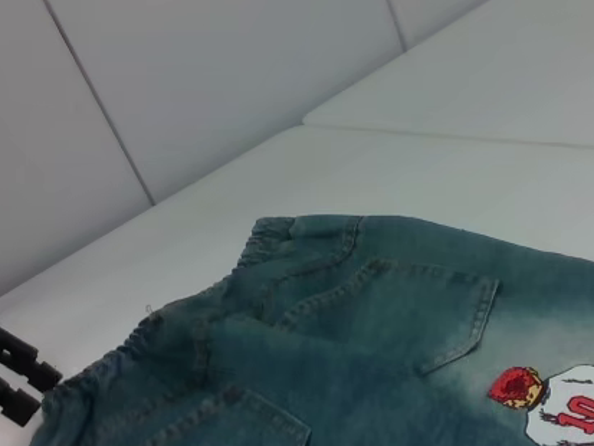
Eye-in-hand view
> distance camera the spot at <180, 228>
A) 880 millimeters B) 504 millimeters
A)
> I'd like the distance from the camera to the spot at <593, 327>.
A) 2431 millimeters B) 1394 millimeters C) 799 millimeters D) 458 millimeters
D)
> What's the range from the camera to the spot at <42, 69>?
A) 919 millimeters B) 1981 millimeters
A)
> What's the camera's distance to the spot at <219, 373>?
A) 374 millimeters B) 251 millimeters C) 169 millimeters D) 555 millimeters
D)
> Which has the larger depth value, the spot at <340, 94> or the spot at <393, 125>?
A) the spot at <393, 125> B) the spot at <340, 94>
B)
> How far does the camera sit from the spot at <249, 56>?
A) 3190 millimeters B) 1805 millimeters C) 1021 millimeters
C)
